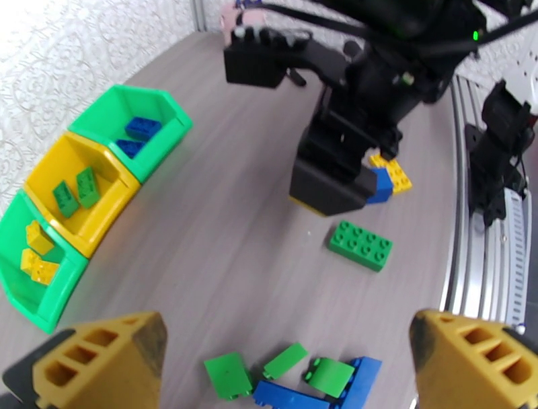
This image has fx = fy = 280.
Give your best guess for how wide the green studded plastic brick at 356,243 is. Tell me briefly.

It measures about 1.4 in.

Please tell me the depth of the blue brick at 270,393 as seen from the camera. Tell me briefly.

I'd estimate 7.5 in.

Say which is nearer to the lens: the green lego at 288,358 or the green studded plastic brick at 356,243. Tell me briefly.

The green lego, I think.

